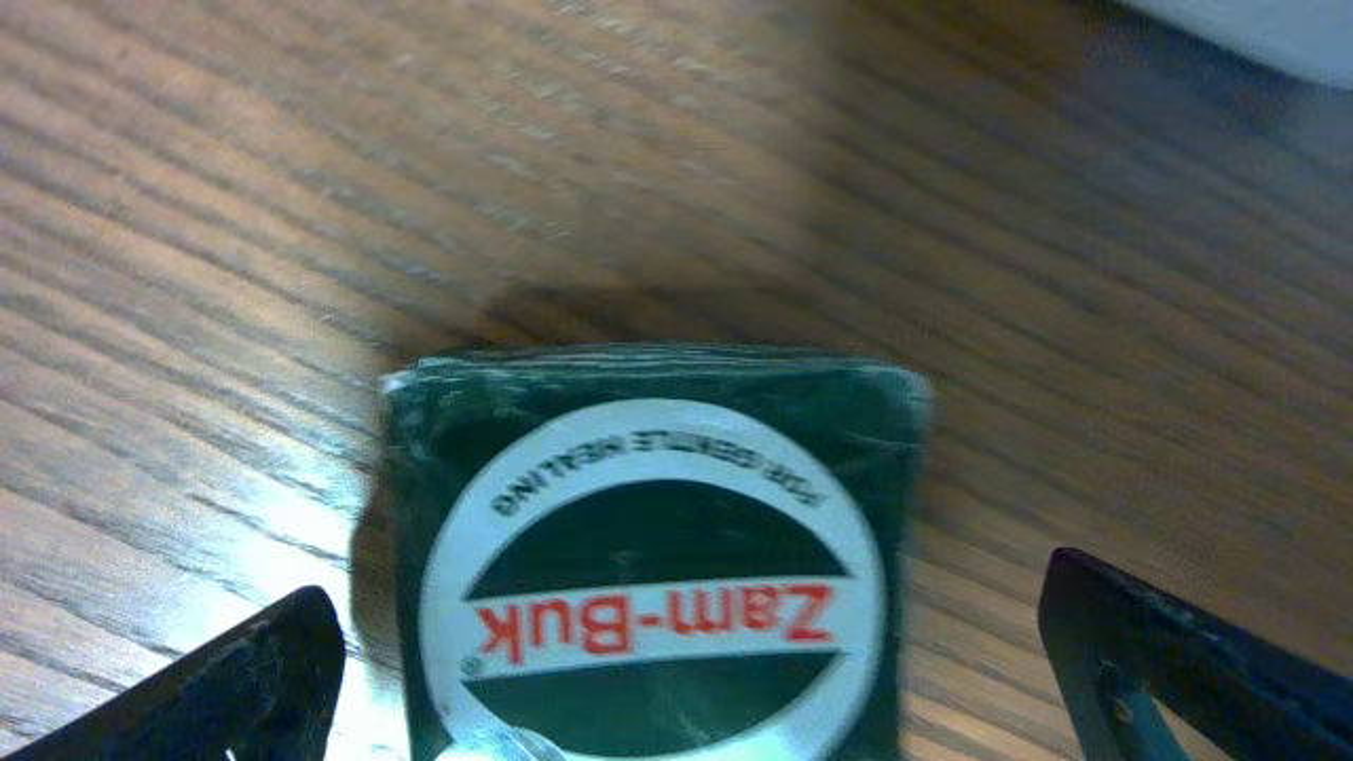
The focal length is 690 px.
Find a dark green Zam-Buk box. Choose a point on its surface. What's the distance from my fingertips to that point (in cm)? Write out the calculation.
Where the fingertips would meet: pixel (668, 629), depth ≈ 9.5 cm
Dark green Zam-Buk box: pixel (656, 489), depth ≈ 8.1 cm
Forward = object depth − fingertip depth = 8.1 − 9.5 = -1.4 cm
Right of the fingertips ≈ -0.1 cm
Down from the fingertips ≈ -2.2 cm
Straight-line distance = √(forward² + right² + down²) = √((-1.4)² + (-0.1)² + (-2.2)²) = 2.6 cm
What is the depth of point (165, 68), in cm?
9.2
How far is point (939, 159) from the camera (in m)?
0.10
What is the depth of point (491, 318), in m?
0.10
